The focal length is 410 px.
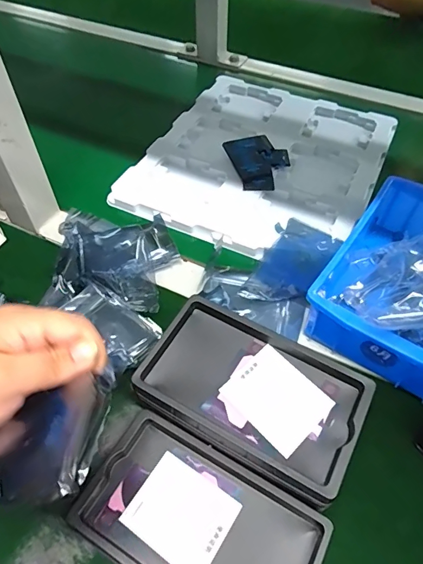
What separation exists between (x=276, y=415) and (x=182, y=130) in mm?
418

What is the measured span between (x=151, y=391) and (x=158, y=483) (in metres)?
0.068

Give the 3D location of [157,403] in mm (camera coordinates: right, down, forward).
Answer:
(-39, 89, 301)

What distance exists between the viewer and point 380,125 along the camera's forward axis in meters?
0.575

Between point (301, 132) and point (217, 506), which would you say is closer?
point (217, 506)

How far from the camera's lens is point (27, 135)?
38.5 cm

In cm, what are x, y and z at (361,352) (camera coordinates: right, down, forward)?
(12.8, 6.0, 35.0)

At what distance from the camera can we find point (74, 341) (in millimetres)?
234

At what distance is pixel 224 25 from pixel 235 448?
26.57 inches

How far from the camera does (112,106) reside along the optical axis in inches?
26.10

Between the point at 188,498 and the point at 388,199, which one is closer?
the point at 188,498

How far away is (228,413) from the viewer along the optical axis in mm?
302

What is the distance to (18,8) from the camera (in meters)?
0.812

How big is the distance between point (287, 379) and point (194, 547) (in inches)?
5.18

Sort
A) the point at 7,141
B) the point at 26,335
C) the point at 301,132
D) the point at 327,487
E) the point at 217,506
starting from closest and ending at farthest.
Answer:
the point at 26,335 → the point at 327,487 → the point at 217,506 → the point at 7,141 → the point at 301,132

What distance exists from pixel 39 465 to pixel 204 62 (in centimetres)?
69.0

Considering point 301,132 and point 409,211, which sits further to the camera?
point 301,132

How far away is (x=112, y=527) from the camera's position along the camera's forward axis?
0.935 ft

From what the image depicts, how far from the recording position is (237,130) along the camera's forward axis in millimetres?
575

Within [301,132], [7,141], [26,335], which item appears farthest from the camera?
[301,132]

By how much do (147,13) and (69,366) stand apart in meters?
0.998

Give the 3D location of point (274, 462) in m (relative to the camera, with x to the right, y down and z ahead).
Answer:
(0.042, 0.120, 0.273)

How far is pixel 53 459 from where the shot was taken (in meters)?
0.303
